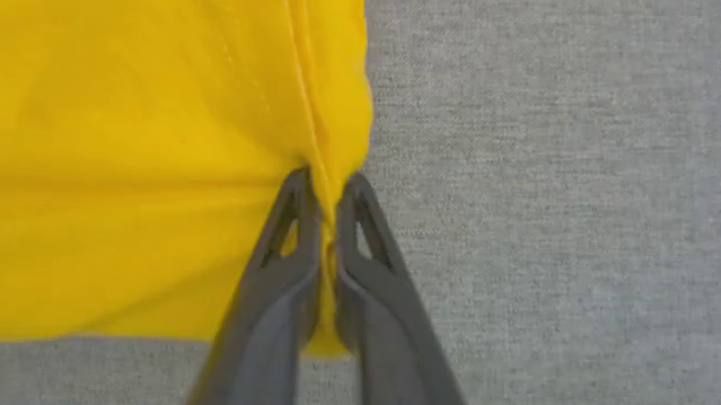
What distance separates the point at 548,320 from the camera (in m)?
0.145

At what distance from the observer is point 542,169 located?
0.475 ft

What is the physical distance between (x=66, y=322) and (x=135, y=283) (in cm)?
2.2

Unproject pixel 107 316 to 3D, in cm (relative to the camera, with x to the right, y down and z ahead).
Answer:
(-6.2, 2.8, 13.6)

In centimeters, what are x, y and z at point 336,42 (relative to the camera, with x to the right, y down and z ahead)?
(-0.5, -3.9, 13.1)

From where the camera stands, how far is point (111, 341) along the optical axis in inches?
5.67

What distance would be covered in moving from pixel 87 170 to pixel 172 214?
24 millimetres

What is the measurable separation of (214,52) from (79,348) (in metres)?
0.085

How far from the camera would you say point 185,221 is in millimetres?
132

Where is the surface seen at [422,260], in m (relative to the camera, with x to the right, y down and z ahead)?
(0.015, 0.014, 0.144)

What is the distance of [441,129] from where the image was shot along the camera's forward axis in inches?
5.66

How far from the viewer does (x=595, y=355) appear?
0.476ft

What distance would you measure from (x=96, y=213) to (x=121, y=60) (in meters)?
0.039

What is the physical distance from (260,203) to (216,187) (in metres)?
0.011

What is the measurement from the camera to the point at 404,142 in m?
0.143

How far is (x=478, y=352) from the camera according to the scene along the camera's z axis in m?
0.144

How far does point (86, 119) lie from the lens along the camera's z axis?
13.1 cm
